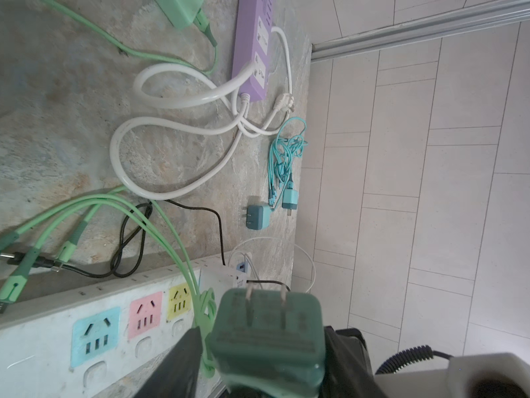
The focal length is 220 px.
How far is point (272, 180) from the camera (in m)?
0.475
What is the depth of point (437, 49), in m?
0.545
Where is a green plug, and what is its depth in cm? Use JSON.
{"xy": [267, 331], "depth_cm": 8.0}
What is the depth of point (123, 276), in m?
0.216
